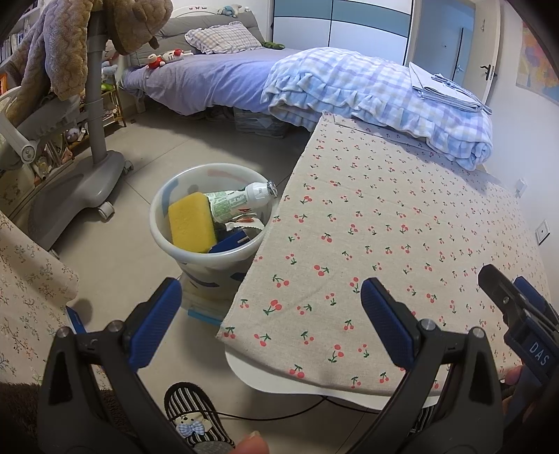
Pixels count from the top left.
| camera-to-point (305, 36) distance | 186 centimeters |
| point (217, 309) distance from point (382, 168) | 41 centimeters |
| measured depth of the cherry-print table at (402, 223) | 28 centimeters |
